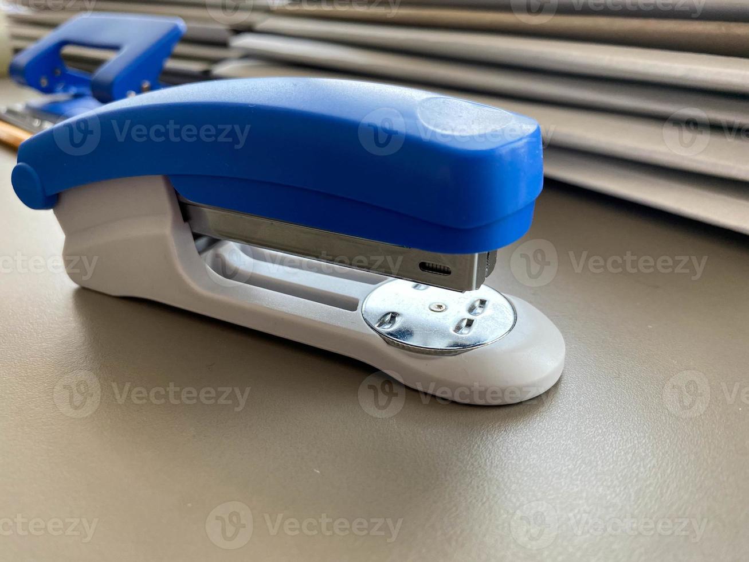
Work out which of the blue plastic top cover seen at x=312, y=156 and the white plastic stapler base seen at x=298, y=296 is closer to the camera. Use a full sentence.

Weighing the blue plastic top cover seen at x=312, y=156 against the white plastic stapler base seen at x=298, y=296 for camera distance, the nearer is the blue plastic top cover.

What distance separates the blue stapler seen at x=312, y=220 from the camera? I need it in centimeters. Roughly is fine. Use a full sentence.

Measured from the camera, the blue stapler seen at x=312, y=220 is 21 cm away.

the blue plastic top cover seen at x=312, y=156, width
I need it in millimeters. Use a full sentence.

For the blue plastic top cover seen at x=312, y=156, the width is 32 mm.

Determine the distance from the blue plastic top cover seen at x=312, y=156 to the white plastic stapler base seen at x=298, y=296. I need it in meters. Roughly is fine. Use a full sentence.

distance from the blue plastic top cover seen at x=312, y=156 to the white plastic stapler base seen at x=298, y=296 is roughly 0.05 m

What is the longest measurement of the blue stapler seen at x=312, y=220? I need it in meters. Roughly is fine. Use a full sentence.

The longest measurement of the blue stapler seen at x=312, y=220 is around 0.13 m.

